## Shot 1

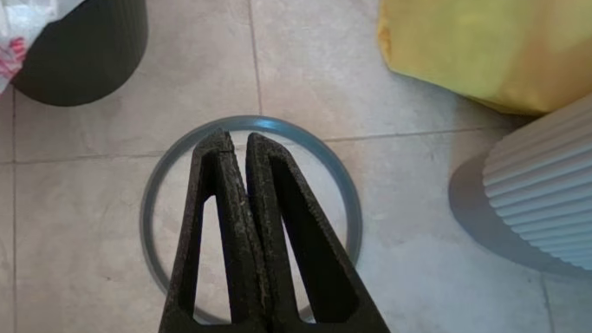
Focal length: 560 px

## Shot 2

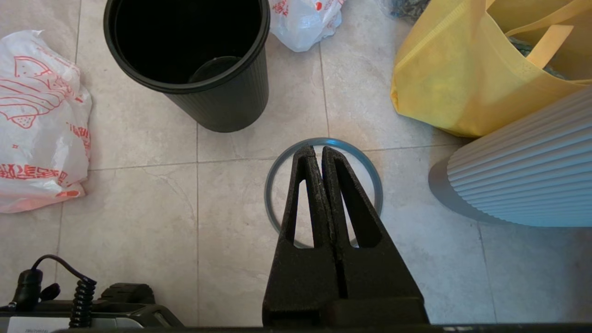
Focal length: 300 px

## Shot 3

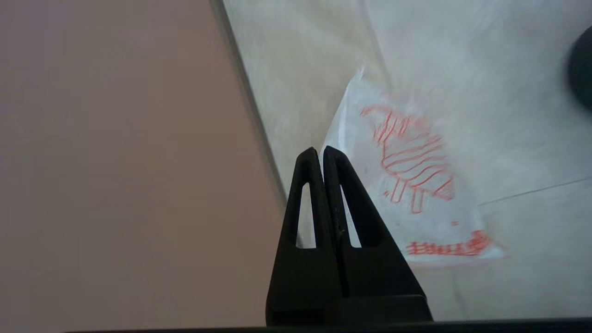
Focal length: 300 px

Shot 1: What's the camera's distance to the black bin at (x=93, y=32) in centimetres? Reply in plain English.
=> The estimated depth of the black bin at (x=93, y=32) from the camera is 48.9 cm.
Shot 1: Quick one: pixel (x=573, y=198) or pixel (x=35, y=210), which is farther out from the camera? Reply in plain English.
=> Of pixel (x=35, y=210) and pixel (x=573, y=198), the camera is farther from pixel (x=35, y=210).
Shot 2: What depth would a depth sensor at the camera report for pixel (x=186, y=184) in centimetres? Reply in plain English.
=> Relative to the camera, pixel (x=186, y=184) sits at a depth of 66.8 cm.
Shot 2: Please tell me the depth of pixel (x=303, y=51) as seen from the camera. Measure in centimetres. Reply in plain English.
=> Relative to the camera, pixel (x=303, y=51) sits at a depth of 70.0 cm.
